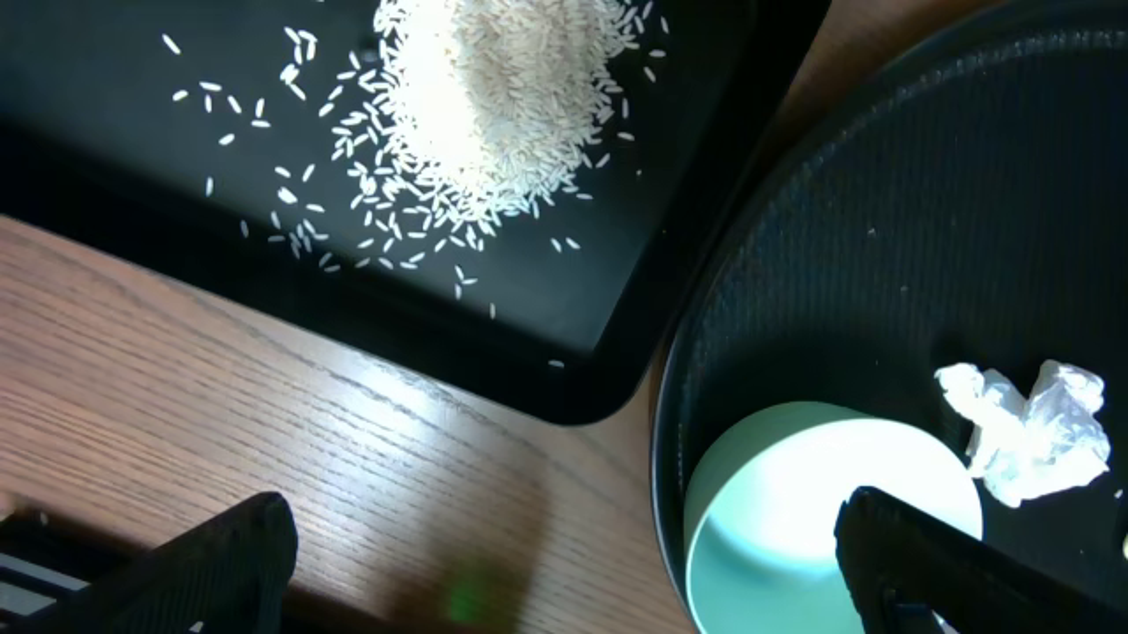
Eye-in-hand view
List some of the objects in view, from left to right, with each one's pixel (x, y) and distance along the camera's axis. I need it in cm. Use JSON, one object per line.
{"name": "black baking tray", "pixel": [152, 134], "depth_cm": 21.0}
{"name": "white rice pile", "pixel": [492, 108], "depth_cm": 21.5}
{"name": "light green cup", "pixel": [764, 502], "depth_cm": 26.5}
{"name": "black round tray", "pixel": [970, 201], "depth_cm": 23.9}
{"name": "crumpled white plastic wrapper", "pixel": [1051, 441], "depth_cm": 25.7}

